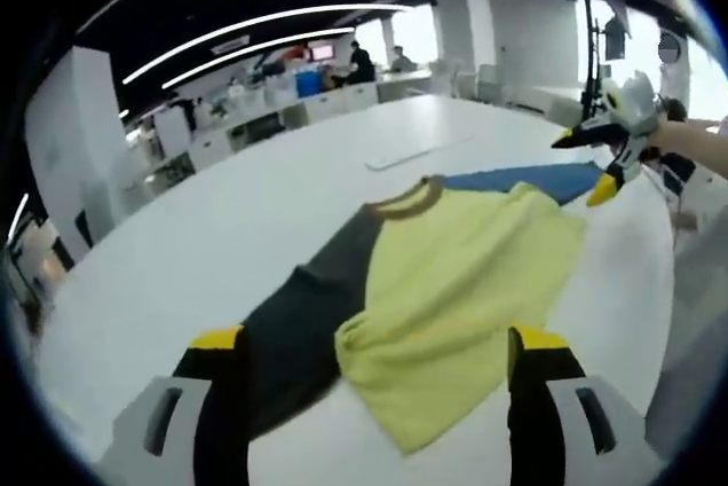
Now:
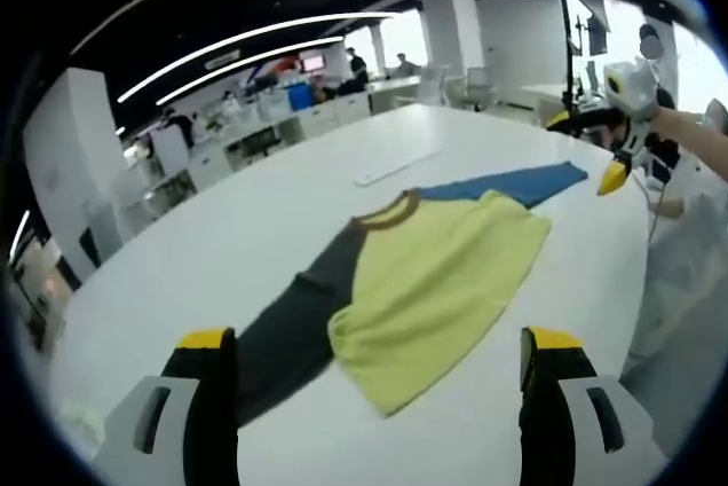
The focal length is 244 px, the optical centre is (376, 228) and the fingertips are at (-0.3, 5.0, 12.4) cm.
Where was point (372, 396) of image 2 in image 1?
[389, 429]
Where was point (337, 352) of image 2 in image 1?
[345, 371]
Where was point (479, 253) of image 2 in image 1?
[515, 253]
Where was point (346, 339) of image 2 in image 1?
[358, 354]
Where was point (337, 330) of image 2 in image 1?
[346, 342]
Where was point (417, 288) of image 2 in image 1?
[447, 291]
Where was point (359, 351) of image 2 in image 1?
[376, 369]
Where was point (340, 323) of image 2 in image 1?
[351, 333]
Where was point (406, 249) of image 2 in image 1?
[429, 242]
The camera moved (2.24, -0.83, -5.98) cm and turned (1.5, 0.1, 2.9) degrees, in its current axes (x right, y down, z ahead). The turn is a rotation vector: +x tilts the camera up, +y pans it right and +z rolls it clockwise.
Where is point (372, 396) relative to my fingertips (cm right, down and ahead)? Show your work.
Same point in image 1: (389, 429)
Lens distortion: too large to triangulate
Estimated depth ≈ 19.4 cm
Right of the camera ≈ -0.4 cm
Down from the camera ≈ 16.2 cm
From the fingertips = (right, down, depth) − fingertips = (-0.4, 16.2, 19.4) − (-0.3, 5.0, 12.4) = (-0.1, 11.2, 7.0) cm
Between the fingers? no
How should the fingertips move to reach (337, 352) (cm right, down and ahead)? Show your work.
Same point in image 1: (345, 371)
Lens distortion: too large to triangulate
Estimated depth ≈ 23.1 cm
Right of the camera ≈ -4.1 cm
Down from the camera ≈ 13.1 cm
From the fingertips = (right, down, depth) − fingertips = (-4.1, 13.1, 23.1) − (-0.3, 5.0, 12.4) = (-3.8, 8.1, 10.7) cm
Between the fingers? no
